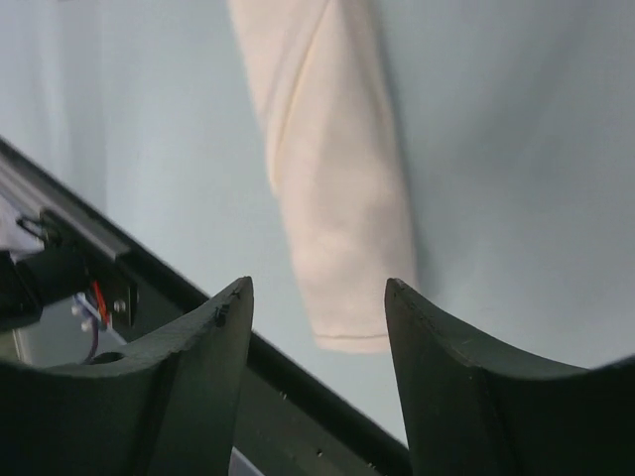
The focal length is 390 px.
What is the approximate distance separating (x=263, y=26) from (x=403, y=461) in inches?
12.59

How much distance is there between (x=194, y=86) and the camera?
297 mm

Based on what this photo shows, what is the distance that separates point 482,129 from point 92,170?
0.403 metres

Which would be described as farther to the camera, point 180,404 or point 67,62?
point 67,62

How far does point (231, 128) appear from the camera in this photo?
0.288m

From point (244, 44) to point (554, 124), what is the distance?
0.621 feet

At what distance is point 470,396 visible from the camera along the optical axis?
6.1cm

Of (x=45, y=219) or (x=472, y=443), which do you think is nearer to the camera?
(x=472, y=443)

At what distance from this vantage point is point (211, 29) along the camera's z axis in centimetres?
27.2

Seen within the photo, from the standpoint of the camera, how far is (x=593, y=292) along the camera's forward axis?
186mm

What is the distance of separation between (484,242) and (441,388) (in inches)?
5.91

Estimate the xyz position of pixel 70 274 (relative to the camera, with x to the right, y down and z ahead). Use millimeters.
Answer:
(-290, 47, 441)

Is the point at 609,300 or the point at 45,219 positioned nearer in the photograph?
the point at 609,300

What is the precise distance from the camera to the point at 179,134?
0.323 m

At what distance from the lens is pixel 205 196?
0.326m

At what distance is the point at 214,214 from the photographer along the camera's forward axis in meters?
0.326

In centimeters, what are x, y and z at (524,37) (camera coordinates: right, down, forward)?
(9.1, -8.9, 17.4)

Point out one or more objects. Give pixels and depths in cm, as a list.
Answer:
- case (333,187): 23.9 cm
